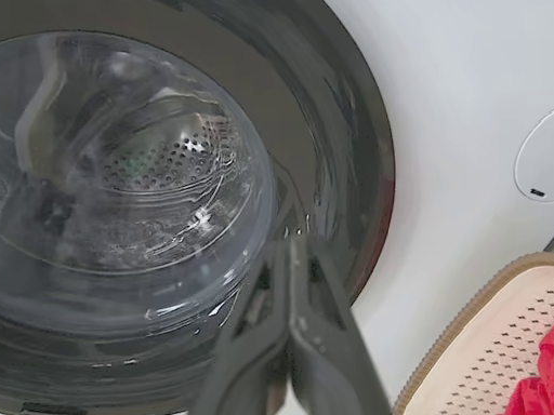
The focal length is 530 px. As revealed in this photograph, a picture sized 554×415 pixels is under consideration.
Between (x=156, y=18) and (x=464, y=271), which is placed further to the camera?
(x=464, y=271)

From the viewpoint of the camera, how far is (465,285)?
59.8 cm

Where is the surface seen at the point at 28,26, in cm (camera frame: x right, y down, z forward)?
(-17.3, -12.7, 36.9)

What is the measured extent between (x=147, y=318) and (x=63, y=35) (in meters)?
0.307

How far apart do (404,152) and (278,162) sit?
0.121 m

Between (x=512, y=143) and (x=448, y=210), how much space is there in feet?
0.293

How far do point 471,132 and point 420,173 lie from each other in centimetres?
6.0

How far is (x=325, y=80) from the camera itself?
0.418 metres

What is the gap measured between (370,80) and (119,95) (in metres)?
0.215

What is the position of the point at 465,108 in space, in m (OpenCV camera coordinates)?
(0.173, -0.091, 0.480)

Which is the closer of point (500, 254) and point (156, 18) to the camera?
point (156, 18)

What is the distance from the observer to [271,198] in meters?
0.492

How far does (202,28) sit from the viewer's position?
386 millimetres

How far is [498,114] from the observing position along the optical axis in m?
0.491

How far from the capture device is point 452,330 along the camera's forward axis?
50.4 centimetres

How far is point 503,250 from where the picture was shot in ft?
1.905

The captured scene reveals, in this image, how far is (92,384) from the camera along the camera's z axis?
573 mm

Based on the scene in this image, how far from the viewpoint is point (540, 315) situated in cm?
48.6

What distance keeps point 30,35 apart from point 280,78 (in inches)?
7.30

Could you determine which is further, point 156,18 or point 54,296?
point 54,296

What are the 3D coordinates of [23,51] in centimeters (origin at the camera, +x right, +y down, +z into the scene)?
(-19.4, -12.1, 40.7)
